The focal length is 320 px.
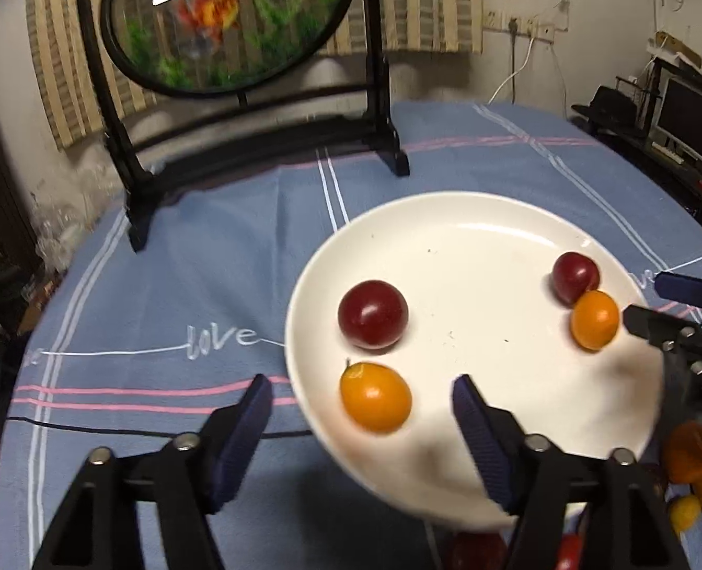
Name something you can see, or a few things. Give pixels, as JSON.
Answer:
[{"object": "loose fruits", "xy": [695, 465]}]

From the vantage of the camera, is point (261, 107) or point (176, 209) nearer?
point (261, 107)

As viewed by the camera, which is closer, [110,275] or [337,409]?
[337,409]

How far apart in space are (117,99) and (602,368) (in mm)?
1242

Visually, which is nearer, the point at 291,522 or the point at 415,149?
the point at 291,522

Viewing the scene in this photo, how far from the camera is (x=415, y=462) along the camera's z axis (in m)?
0.15

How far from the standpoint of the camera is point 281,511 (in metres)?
0.14

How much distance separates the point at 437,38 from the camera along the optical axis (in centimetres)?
69.3

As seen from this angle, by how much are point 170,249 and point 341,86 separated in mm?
280

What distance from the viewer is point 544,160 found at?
1.181ft

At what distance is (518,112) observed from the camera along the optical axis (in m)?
0.49

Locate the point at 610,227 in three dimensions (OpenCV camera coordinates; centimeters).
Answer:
(28.3, -6.7, 26.3)

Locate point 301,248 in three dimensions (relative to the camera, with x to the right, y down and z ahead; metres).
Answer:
(-0.044, -0.032, 0.282)

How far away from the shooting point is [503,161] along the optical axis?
36.2cm

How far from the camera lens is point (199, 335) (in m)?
0.22

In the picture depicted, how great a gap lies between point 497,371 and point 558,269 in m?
0.09

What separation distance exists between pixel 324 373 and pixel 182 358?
0.12 metres

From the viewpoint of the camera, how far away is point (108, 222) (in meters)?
0.37
